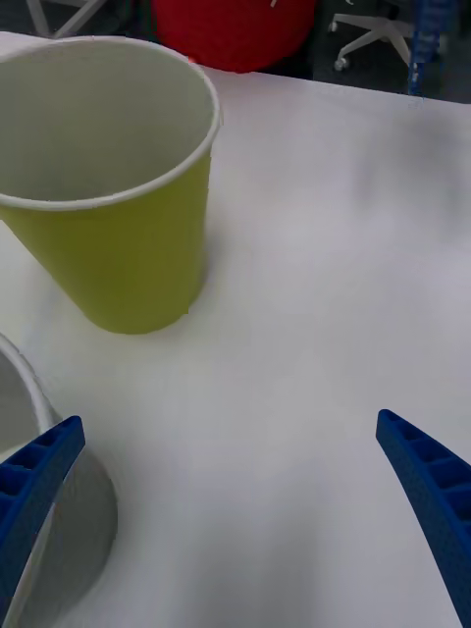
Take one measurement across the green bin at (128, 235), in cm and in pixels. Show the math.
Physical span ≈ 28.2 cm
Edges: (109, 37), (109, 331)
Apparent span = 331 − 37 = 294 px
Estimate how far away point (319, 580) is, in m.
0.336
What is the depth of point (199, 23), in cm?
66.8
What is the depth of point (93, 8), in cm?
218.8
